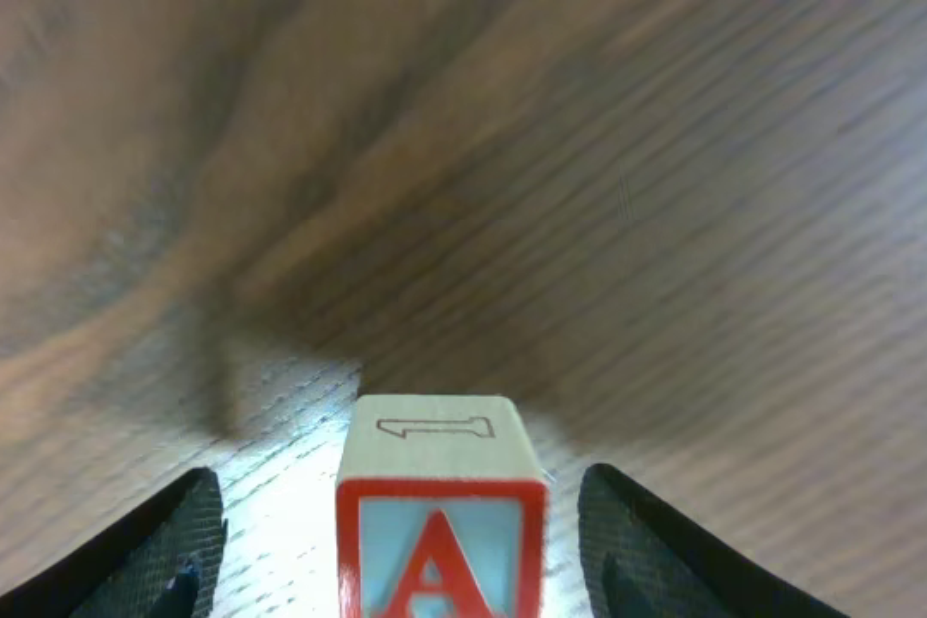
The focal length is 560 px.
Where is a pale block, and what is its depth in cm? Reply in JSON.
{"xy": [442, 486], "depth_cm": 7.5}
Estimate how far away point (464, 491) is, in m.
0.075
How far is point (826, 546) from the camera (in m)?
0.109
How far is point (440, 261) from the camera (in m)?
0.099
